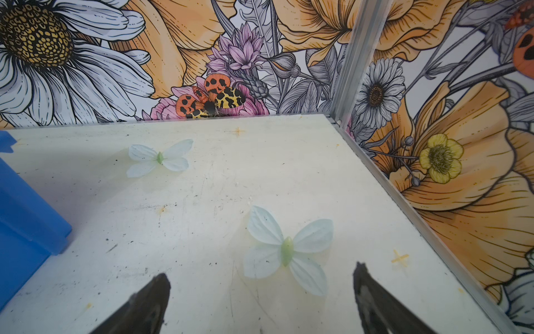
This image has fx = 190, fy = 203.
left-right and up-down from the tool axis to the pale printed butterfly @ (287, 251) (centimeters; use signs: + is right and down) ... +2.9, +7.3
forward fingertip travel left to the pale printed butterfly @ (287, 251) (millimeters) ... 83
